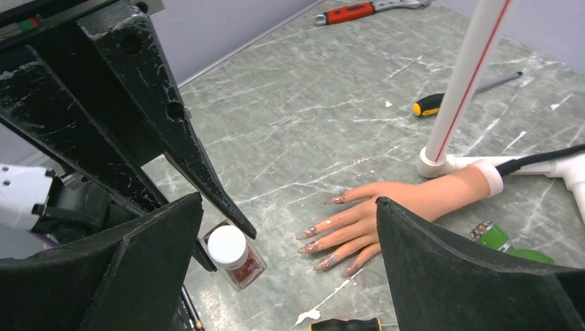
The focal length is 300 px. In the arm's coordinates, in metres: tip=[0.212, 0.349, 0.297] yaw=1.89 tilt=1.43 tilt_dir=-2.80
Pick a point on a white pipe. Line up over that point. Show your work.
White pipe: at (492, 15)
Going straight down, the gripper lands at: (335, 293)
Error right in the picture ~ 0.148 m
Error up in the picture ~ 0.143 m
Picture right, in the arm's axes = (cos(yaw), sin(yaw)) = (cos(1.89), sin(1.89)) = (-0.314, 0.949)
Picture up, in the arm's axes = (-sin(yaw), cos(yaw)) = (-0.949, -0.314)
Move = error right * picture right + error up * picture up = 0.148 * (-0.314, 0.949) + 0.143 * (-0.949, -0.314) = (-0.182, 0.096) m
Goal = tip + move = (0.212, 0.349) + (-0.182, 0.096) = (0.030, 0.445) m
Distance to move = sqrt((-0.182)**2 + 0.096**2) = 0.206 m
Lined up before moving (within 0.02 m)? 0.206 >= 0.02, so no
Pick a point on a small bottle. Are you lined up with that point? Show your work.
Small bottle: at (234, 255)
Going straight down, the gripper lands at: (335, 293)
Error right in the picture ~ -0.016 m
Error up in the picture ~ -0.030 m (measured in the arm's xy plane; from this camera angle, the point appears above the landing spot)
Picture right, in the arm's axes = (cos(yaw), sin(yaw)) = (cos(1.89), sin(1.89)) = (-0.314, 0.949)
Picture up, in the arm's axes = (-sin(yaw), cos(yaw)) = (-0.949, -0.314)
Move = error right * picture right + error up * picture up = -0.016 * (-0.314, 0.949) + (-0.030) * (-0.949, -0.314) = (0.033, -0.006) m
Goal = tip + move = (0.212, 0.349) + (0.033, -0.006) = (0.245, 0.343) m
Distance to move = sqrt(0.033**2 + (-0.006)**2) = 0.034 m
Lined up (within 0.02 m)? 0.034 >= 0.02, so no
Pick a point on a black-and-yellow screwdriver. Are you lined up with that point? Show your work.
Black-and-yellow screwdriver: at (425, 107)
Going straight down, the gripper lands at: (335, 293)
Error right in the picture ~ 0.164 m
Error up in the picture ~ 0.266 m
Picture right, in the arm's axes = (cos(yaw), sin(yaw)) = (cos(1.89), sin(1.89)) = (-0.314, 0.949)
Picture up, in the arm's axes = (-sin(yaw), cos(yaw)) = (-0.949, -0.314)
Move = error right * picture right + error up * picture up = 0.164 * (-0.314, 0.949) + 0.266 * (-0.949, -0.314) = (-0.304, 0.072) m
Goal = tip + move = (0.212, 0.349) + (-0.304, 0.072) = (-0.092, 0.421) m
Distance to move = sqrt((-0.304)**2 + 0.072**2) = 0.312 m
Lined up (within 0.02 m)? 0.312 >= 0.02, so no
